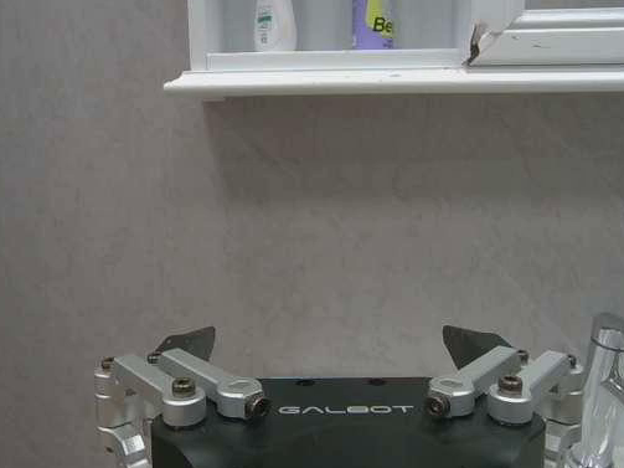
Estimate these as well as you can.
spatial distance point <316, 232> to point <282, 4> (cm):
27.1
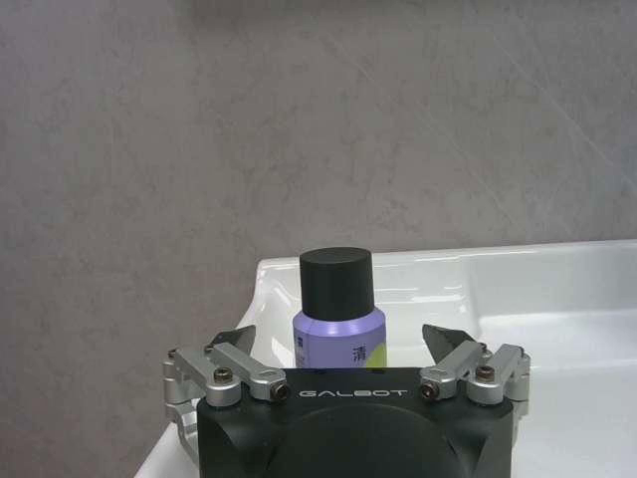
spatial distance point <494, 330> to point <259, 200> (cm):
27.4
